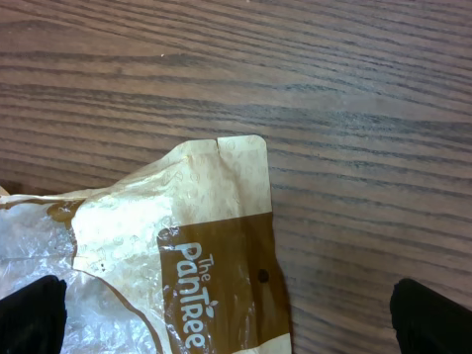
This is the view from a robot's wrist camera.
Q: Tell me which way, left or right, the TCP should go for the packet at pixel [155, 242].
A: left
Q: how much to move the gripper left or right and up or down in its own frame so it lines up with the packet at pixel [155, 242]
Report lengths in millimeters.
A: left 41, down 25
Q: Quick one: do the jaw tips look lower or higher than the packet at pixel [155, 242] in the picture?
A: lower
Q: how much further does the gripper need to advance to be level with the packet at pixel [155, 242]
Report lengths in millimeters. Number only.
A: 59
